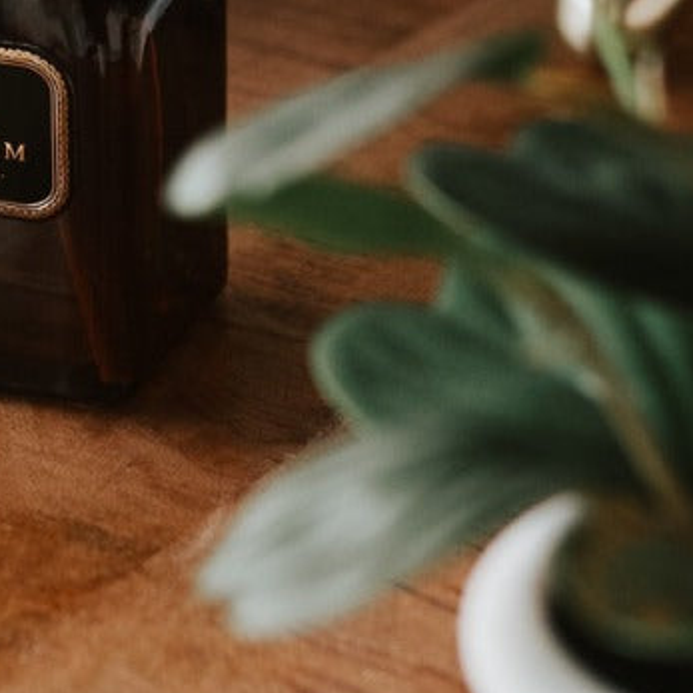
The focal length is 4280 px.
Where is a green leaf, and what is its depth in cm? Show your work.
Pixel: (372, 516)
Opposite edges: (204, 592), (554, 444)
Span in the image = sqrt((554 - 204)**2 + (592 - 444)**2) = 380 px
Actual span ~ 5.4 cm
Distance from the camera = focal length * actual span / span in the image = 4280 * 5.4 / 380 = 60.8 cm
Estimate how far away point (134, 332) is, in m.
0.822
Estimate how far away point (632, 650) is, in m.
0.636
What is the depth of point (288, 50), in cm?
99.4
